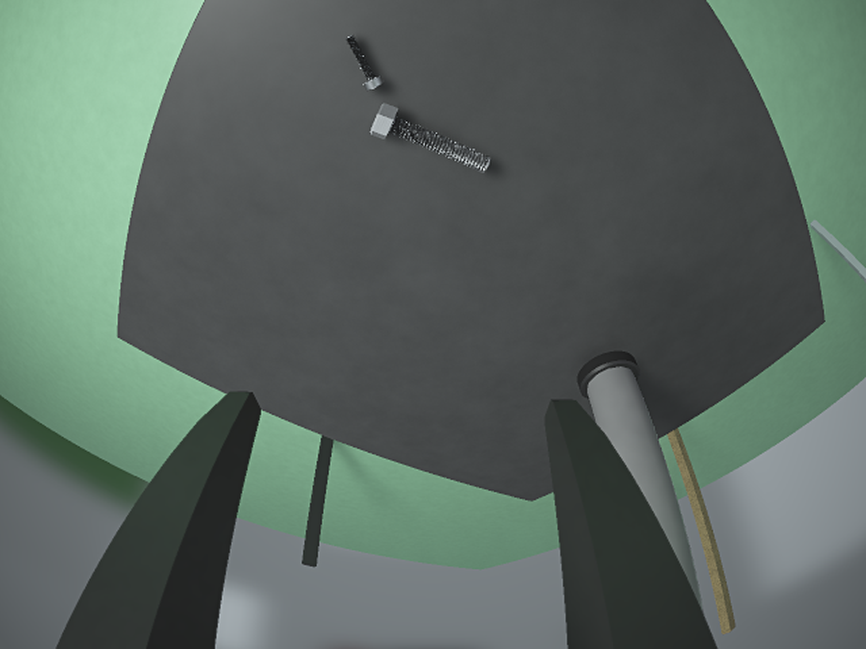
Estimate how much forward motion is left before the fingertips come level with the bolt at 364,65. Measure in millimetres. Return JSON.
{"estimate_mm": 249}
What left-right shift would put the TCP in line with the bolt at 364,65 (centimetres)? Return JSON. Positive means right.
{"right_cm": -4.6}
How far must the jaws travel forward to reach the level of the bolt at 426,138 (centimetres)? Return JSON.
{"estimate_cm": 24.6}
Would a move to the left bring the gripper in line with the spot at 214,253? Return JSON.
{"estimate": true}
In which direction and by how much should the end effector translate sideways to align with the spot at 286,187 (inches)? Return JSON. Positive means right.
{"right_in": -5.1}
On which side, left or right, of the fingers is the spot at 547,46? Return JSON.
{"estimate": "right"}
